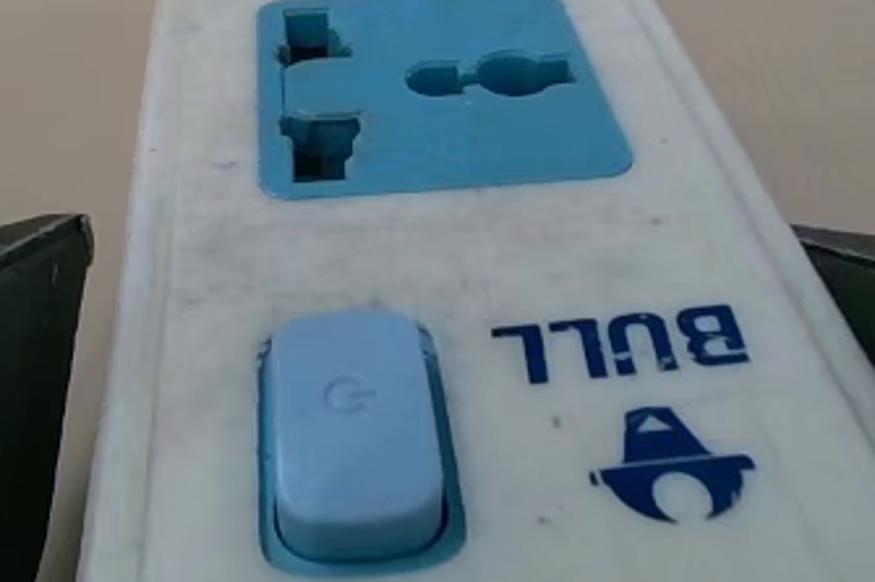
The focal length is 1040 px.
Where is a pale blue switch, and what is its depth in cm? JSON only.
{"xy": [353, 463], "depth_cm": 6.6}
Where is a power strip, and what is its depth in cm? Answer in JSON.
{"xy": [494, 392], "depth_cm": 7.3}
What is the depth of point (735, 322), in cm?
7.6
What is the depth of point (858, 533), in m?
0.06
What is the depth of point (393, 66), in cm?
9.8
